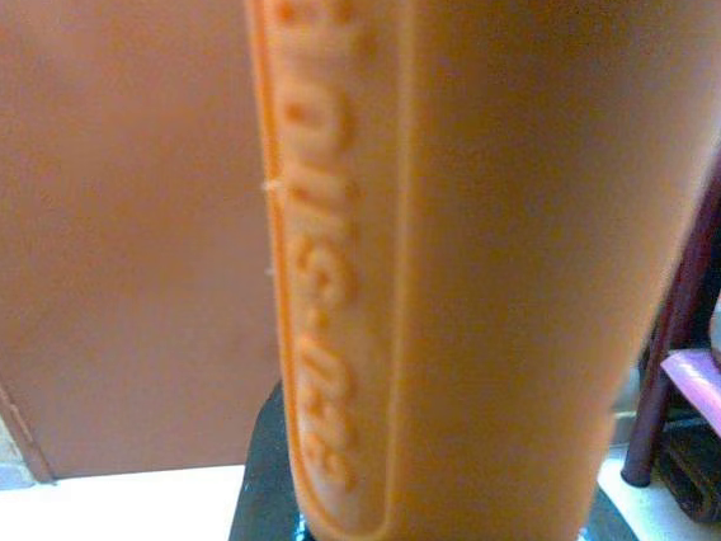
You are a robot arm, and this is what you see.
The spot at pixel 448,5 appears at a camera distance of 1.6 inches.
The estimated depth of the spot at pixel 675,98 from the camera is 1.7 inches.
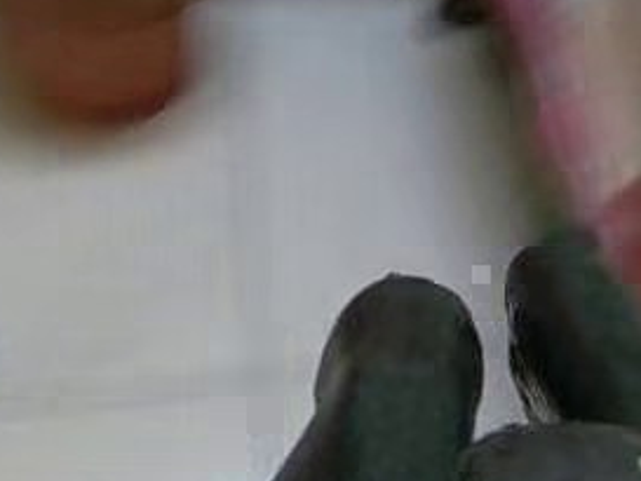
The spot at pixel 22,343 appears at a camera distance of 38.9 inches.
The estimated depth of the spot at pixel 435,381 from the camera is 2.9 inches.
